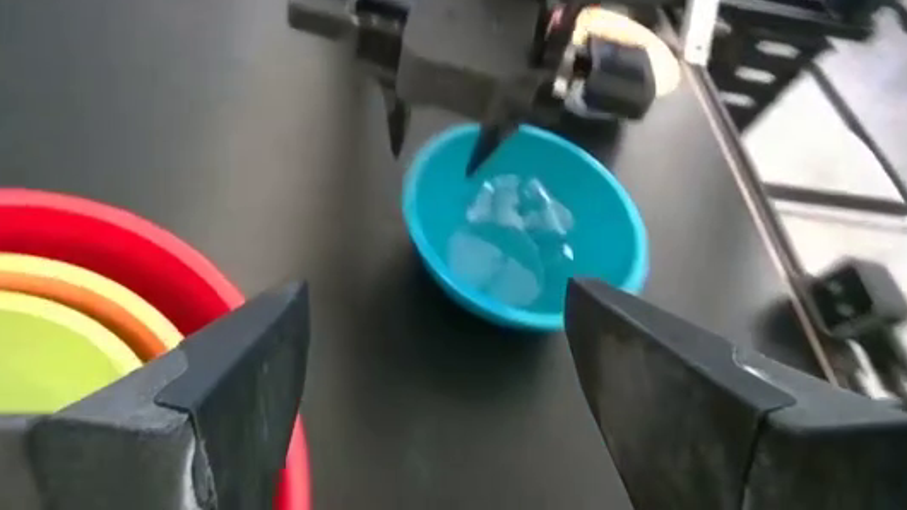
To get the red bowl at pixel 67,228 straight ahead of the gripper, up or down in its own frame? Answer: down
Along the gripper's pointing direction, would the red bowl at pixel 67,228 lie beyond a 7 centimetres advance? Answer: yes
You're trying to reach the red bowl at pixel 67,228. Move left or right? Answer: left
